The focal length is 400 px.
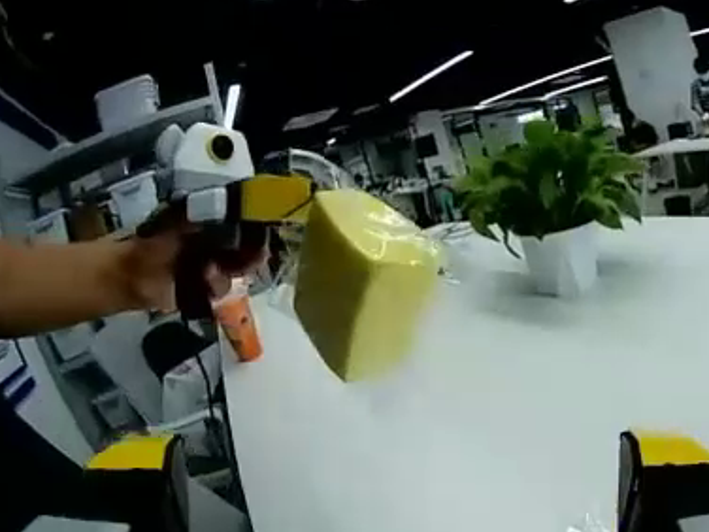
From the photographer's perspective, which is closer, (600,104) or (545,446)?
(545,446)

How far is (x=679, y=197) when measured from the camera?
263.2 centimetres

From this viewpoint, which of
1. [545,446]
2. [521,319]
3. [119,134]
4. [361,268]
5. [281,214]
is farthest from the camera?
[119,134]

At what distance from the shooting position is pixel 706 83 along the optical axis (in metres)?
2.32

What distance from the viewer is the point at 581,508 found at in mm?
250

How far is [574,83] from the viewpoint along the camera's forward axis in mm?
4518

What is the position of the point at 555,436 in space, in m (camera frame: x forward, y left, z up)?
(0.353, -0.207, -0.183)

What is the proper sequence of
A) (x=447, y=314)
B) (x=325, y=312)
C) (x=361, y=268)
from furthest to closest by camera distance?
(x=447, y=314) > (x=325, y=312) > (x=361, y=268)

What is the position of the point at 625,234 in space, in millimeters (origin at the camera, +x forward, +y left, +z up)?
(850, -693, 82)

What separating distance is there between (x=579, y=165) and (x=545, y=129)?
8.5 cm

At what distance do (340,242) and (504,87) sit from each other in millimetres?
5666

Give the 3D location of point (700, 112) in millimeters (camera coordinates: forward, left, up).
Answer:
(2394, -3117, 1448)

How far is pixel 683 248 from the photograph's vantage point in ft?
2.07

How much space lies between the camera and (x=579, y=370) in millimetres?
441

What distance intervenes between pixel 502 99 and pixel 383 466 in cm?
558.5

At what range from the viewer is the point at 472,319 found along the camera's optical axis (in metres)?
0.72

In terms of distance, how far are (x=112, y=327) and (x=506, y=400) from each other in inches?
53.75

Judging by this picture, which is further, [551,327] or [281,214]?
[551,327]

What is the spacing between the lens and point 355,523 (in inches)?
13.27

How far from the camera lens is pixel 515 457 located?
1.149 ft

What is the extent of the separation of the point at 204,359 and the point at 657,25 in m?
5.80

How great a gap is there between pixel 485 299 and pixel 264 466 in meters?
0.55

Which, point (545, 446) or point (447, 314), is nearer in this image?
point (545, 446)
